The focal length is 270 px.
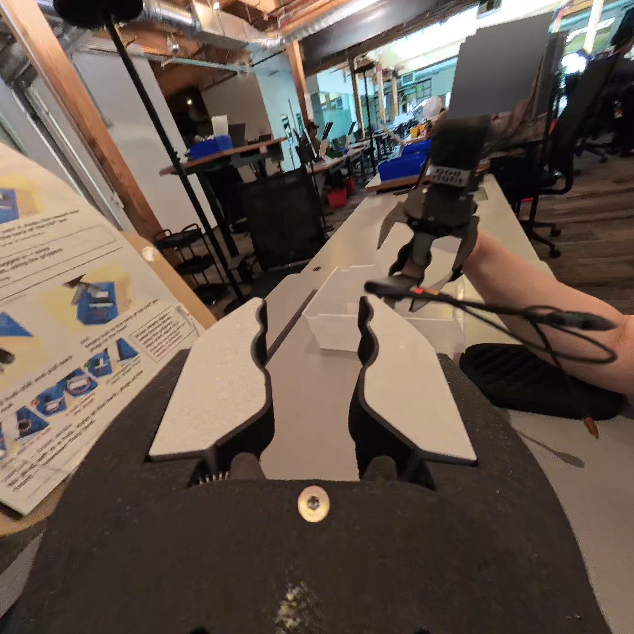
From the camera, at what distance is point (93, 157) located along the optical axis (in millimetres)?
2325

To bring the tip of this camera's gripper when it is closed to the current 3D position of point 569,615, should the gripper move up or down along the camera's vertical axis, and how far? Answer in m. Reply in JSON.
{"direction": "down", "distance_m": 0.054}

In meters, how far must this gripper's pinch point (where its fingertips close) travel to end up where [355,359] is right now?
0.41

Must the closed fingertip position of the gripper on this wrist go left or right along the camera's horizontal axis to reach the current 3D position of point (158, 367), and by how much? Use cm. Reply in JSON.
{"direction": "left", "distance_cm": 23.2}

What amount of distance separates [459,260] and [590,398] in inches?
11.17

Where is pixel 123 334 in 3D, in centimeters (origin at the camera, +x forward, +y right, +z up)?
(36.9, -26.9, -2.4)

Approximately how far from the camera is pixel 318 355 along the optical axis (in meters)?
0.58

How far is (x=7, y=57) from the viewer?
2671mm

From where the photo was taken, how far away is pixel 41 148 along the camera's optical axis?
2924 millimetres

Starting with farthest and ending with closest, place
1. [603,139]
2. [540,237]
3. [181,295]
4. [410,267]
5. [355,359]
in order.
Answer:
[603,139], [540,237], [355,359], [181,295], [410,267]

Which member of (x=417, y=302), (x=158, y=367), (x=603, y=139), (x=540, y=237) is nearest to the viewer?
(x=417, y=302)

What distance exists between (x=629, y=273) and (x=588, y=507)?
82.42 inches

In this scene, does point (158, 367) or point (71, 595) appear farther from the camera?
point (158, 367)

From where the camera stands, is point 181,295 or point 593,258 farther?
point 593,258

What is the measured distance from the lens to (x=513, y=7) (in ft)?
14.21

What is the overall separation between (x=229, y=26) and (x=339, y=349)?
5702 millimetres

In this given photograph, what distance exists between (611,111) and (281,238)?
14.619 ft

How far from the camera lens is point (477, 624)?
3.7 centimetres

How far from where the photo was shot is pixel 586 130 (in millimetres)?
3311

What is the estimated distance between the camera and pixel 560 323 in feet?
0.59

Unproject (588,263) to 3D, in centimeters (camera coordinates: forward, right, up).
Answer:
(175.7, 179.4, 35.2)

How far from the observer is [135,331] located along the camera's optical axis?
382 millimetres

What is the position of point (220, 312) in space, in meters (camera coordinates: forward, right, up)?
(2.492, -0.902, 0.042)

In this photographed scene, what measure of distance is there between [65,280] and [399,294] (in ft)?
1.33

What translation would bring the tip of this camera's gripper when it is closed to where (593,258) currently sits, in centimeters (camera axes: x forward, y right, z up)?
(164.8, 186.6, 38.9)

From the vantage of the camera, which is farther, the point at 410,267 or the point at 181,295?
the point at 181,295

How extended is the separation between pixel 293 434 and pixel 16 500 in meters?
0.31
